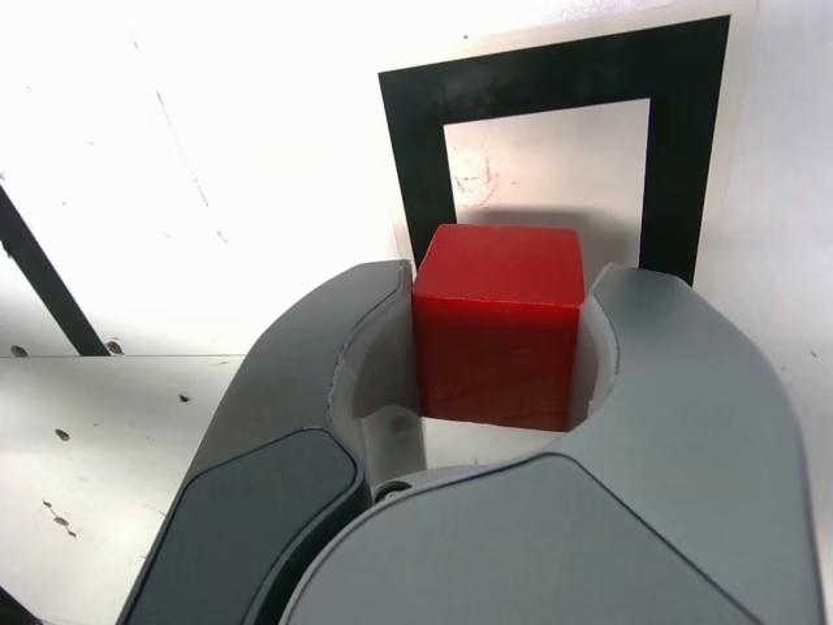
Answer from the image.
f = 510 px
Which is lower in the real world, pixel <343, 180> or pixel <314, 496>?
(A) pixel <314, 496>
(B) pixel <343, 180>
(B) pixel <343, 180>
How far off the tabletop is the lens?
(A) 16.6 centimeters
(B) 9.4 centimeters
(A) 16.6 centimeters
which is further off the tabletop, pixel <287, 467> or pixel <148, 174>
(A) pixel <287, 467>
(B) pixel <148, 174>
(A) pixel <287, 467>
